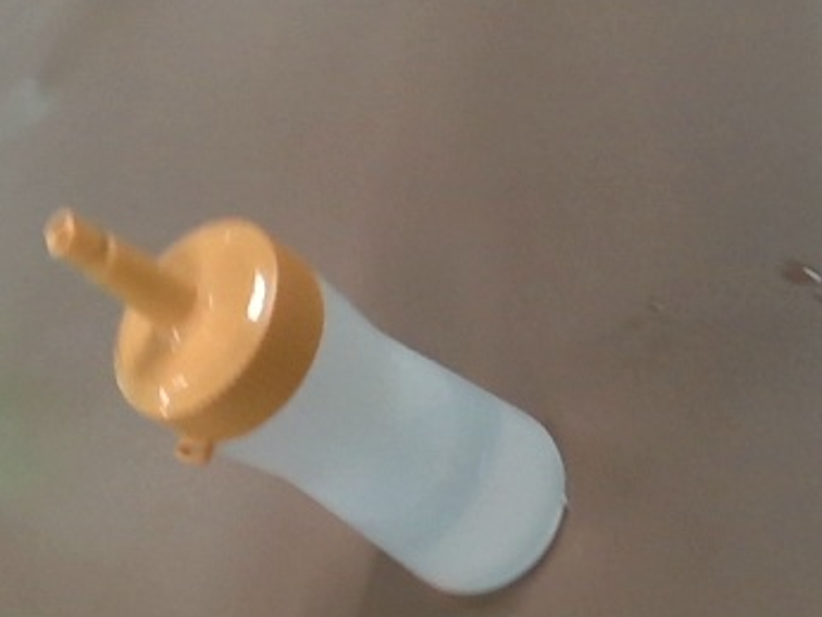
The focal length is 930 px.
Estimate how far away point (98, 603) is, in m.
0.430
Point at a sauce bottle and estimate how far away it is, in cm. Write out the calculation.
Pixel: (370, 425)
Edge pixels: (243, 464), (354, 306)
Apparent size = sqrt((354 - 243)^2 + (464 - 306)^2) = 193 px
Physical size: about 5.0 cm
Distance from the camera = focal length * physical size / apparent size = 930 * 5.0 / 193 = 24.1 cm
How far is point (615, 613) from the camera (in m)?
0.297
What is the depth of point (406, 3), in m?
0.483
